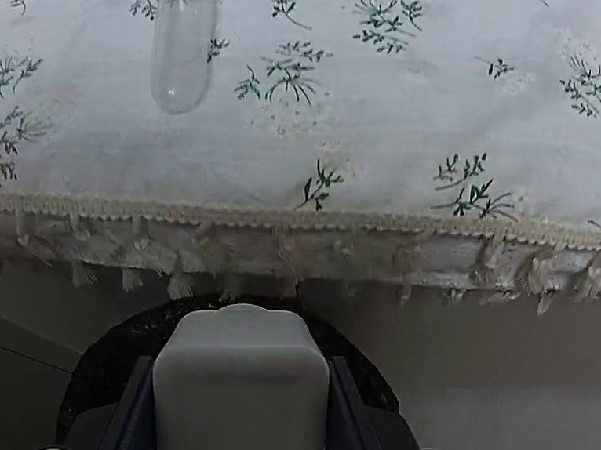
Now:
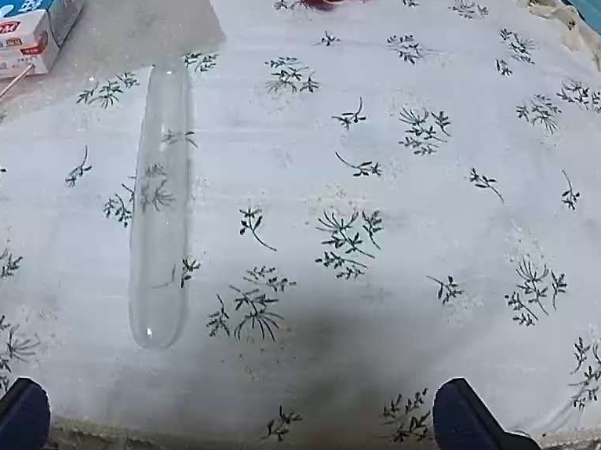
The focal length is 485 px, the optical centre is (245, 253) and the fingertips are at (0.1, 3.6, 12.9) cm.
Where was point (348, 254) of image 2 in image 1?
[388, 32]
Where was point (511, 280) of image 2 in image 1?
[565, 70]
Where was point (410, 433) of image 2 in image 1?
[471, 206]
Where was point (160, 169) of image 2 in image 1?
out of view
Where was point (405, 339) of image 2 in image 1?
[455, 106]
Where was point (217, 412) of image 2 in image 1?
[245, 172]
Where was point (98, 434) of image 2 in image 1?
[108, 217]
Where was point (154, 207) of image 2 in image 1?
[181, 2]
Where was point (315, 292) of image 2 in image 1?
[354, 63]
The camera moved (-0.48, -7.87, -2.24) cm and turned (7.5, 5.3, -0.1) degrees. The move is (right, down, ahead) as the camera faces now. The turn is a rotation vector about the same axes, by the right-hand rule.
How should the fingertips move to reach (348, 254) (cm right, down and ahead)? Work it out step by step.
Same point in image 1: (388, 32)
Lens distortion: too large to triangulate
Depth: about 25.0 cm
Right of the camera = (x - centre x) * depth / focal length = (348 - 245) * 25.0 / 485 = 5.3 cm
Down from the camera = (y - centre y) * depth / focal length = (254 - 253) * 25.0 / 485 = 0.1 cm
Offset = (right, down, depth) - fingertips = (5.3, 0.1, 25.0) - (0.1, 3.6, 12.9) = (5.2, -3.5, 12.1) cm
If I closed now, would that point be between the fingertips? no
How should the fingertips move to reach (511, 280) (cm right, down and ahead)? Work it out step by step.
Same point in image 1: (565, 70)
Lens distortion: too large to triangulate
Depth: about 23.7 cm
Right of the camera: about 14.6 cm
Down from the camera: about 1.5 cm
Offset = (right, down, depth) - fingertips = (14.6, 1.5, 23.7) - (0.1, 3.6, 12.9) = (14.5, -2.1, 10.8) cm
If I closed now, would that point be between the fingertips? no
